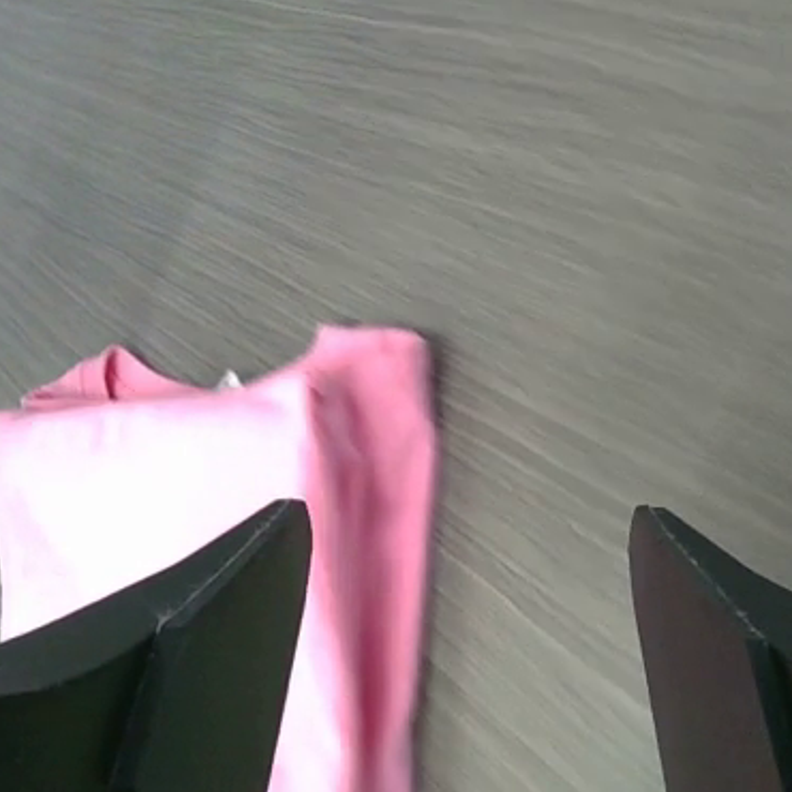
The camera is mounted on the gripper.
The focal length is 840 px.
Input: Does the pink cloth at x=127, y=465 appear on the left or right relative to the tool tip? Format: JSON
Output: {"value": "left"}
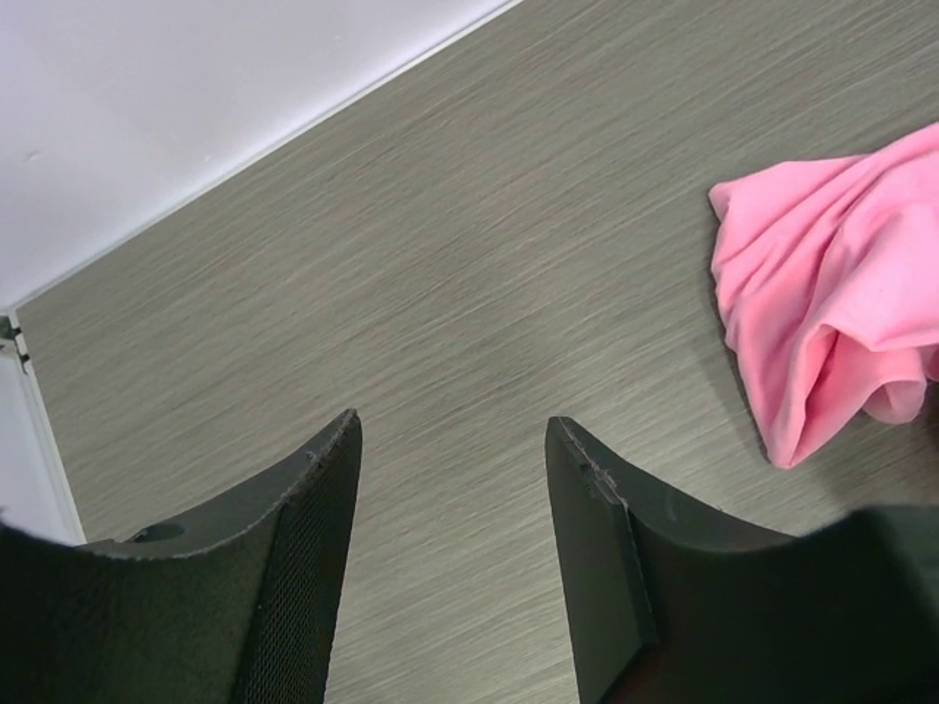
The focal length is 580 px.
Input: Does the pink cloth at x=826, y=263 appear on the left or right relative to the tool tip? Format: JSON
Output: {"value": "right"}
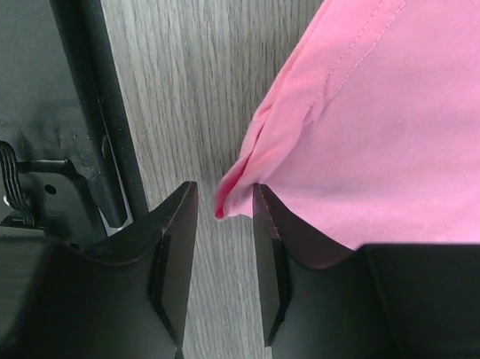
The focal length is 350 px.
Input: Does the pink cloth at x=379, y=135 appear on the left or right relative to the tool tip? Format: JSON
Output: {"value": "right"}
